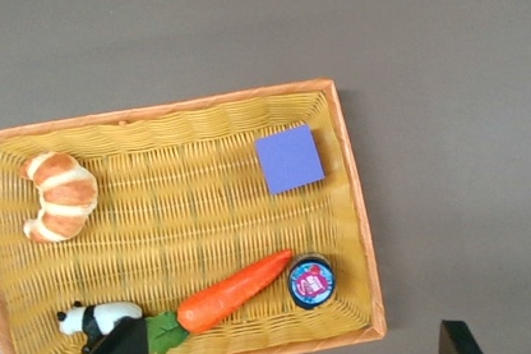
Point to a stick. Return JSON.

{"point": null}

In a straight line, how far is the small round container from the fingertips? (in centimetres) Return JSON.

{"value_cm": 33.4}

